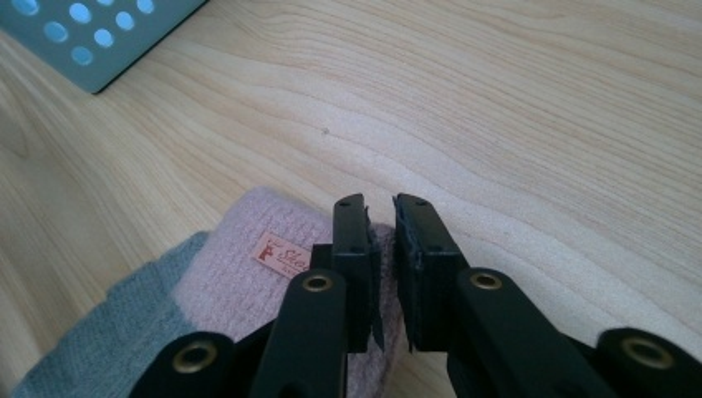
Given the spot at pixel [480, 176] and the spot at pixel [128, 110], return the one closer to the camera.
The spot at pixel [480, 176]
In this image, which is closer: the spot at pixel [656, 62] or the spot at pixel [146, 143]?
The spot at pixel [656, 62]
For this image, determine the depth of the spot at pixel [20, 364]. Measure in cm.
Approximately 14.9cm
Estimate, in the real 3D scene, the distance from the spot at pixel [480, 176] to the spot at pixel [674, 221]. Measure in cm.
Approximately 6.9cm
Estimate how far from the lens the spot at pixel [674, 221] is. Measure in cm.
Approximately 13.0cm
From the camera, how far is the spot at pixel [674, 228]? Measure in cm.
Approximately 13.0cm
